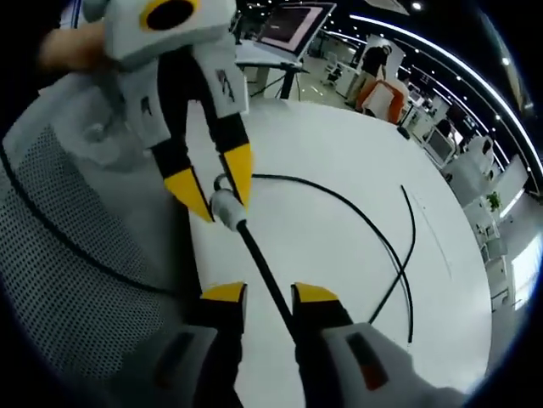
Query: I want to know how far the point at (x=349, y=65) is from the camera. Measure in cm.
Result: ~352.6 centimetres
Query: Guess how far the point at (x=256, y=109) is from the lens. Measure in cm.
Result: ~45.7 centimetres
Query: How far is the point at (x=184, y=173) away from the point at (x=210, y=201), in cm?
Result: ~3.1 centimetres
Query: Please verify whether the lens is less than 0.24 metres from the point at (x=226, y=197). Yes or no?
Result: yes
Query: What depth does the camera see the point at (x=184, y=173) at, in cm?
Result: ~10.8 centimetres
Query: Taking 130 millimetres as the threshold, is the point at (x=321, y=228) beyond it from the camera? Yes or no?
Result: yes
